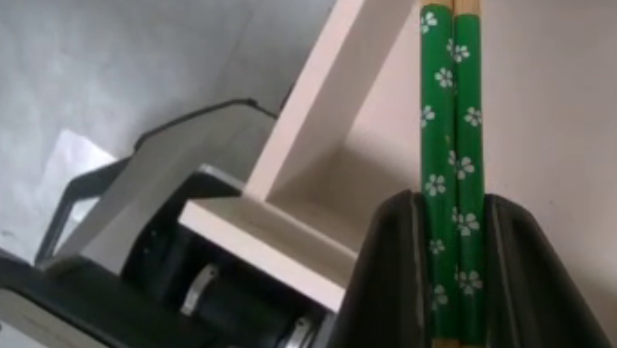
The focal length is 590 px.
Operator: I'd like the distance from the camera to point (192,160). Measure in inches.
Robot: It's roughly 29.5 inches from the lens.
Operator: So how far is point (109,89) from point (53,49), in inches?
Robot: Just about 4.8 inches.
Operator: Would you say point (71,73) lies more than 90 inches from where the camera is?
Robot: No.
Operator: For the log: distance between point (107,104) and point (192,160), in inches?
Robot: Close to 15.6 inches.
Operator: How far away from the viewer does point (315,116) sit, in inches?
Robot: 18.0 inches from the camera.
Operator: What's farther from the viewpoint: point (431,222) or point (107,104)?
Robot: I'd go with point (107,104).
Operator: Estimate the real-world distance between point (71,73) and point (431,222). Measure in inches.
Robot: 41.9 inches or so.
